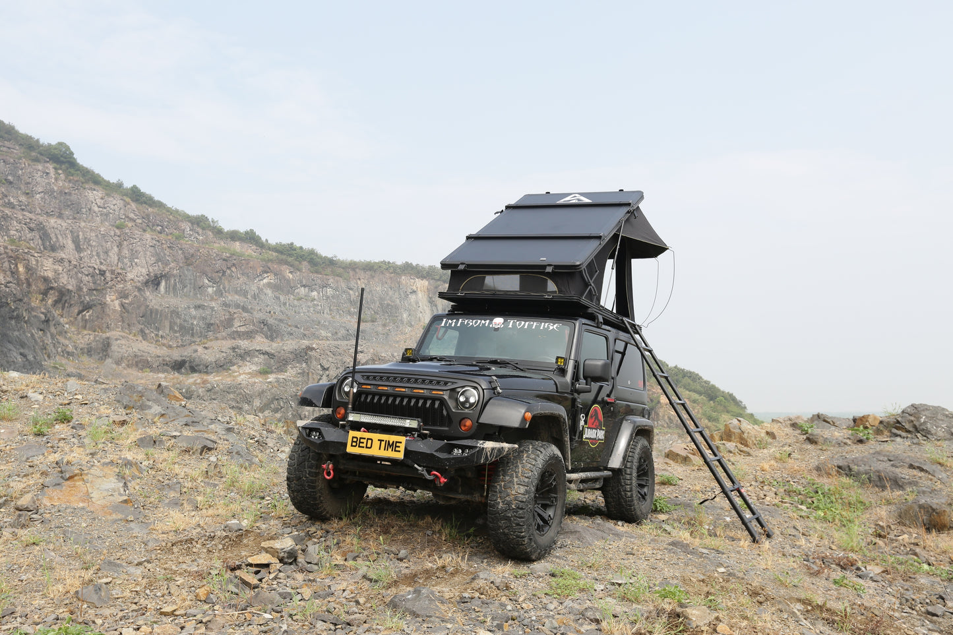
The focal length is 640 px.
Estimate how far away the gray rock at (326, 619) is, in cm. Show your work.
Opposite edges: (312, 615), (344, 621)
Actual span ~ 21.0 cm
Span in pixels = sqrt((344 - 312)**2 + (621 - 615)**2) = 33 px
Distance from the camera = focal length * actual span / span in pixels = 640 * 21.0 / 33 = 407.3 cm
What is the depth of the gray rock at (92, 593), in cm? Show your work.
Opposite edges: (75, 594), (109, 594)
Actual span ~ 23.1 cm
Span in pixels = 109 - 75 = 34 px
Distance from the camera = focal length * actual span / span in pixels = 640 * 23.1 / 34 = 434.8 cm
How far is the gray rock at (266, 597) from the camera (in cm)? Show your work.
Opposite edges: (249, 599), (283, 599)
Actual span ~ 22.9 cm
Span in pixels = 283 - 249 = 34 px
Distance from the camera = focal length * actual span / span in pixels = 640 * 22.9 / 34 = 431.1 cm
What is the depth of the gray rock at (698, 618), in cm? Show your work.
Opposite edges: (680, 618), (716, 614)
Actual span ~ 23.8 cm
Span in pixels = sqrt((716 - 680)**2 + (618 - 614)**2) = 36 px
Distance from the camera = focal length * actual span / span in pixels = 640 * 23.8 / 36 = 423.1 cm
